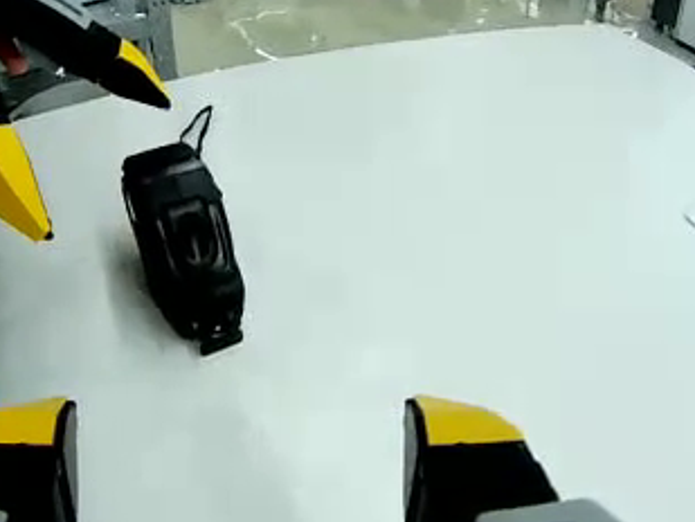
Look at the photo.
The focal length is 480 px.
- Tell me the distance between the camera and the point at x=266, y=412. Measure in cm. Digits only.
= 22.2
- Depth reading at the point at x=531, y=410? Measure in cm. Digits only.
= 23.1
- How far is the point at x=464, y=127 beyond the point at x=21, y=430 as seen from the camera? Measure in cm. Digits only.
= 36.2
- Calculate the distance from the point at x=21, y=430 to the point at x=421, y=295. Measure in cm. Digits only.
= 23.5
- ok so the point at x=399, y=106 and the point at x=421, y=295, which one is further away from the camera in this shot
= point at x=399, y=106
